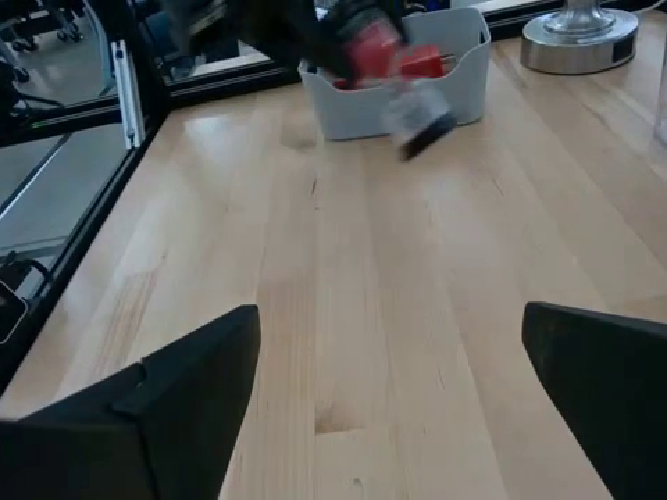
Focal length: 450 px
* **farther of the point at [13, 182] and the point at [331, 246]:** the point at [13, 182]
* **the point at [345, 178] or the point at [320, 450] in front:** the point at [320, 450]
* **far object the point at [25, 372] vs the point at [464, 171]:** the point at [464, 171]
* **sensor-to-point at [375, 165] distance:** 45.2 cm
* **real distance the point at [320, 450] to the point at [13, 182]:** 316.6 cm
